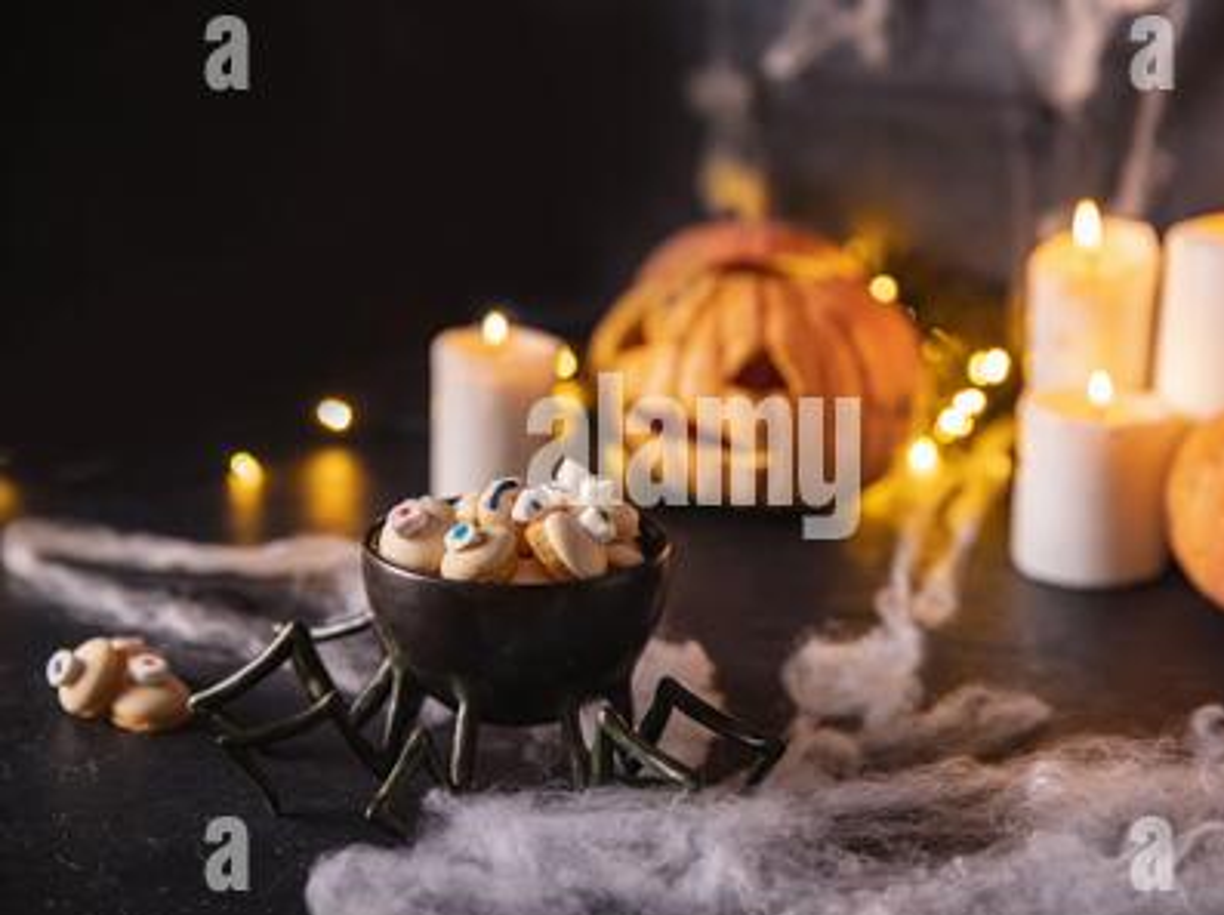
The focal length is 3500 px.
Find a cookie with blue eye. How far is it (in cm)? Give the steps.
Pixel: (565, 546)
Endpoints: (531, 525), (605, 571)
Size in the image = sqrt((605 - 531)^2 + (571 - 525)^2) = 87 px
Actual size ≈ 2.9 cm
Distance from the camera = focal length * actual size / size in the image = 3500 * 2.9 / 87 = 116.7 cm
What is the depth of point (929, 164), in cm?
176.5
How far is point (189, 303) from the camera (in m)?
1.697
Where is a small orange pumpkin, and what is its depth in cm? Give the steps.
Pixel: (763, 331)
Endpoints: (621, 297), (920, 368)
Size in the image = sqrt((920 - 621)^2 + (368 - 297)^2) = 307 px
Actual size ≈ 13.7 cm
Distance from the camera = focal length * actual size / size in the image = 3500 * 13.7 / 307 = 156.2 cm
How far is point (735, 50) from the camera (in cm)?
180.5
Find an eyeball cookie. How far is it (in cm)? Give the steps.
Pixel: (87, 676)
Endpoints: (60, 703), (118, 648)
Size in the image = sqrt((118 - 60)^2 + (703 - 648)^2) = 80 px
Actual size ≈ 2.9 cm
Distance from the camera = focal length * actual size / size in the image = 3500 * 2.9 / 80 = 126.9 cm
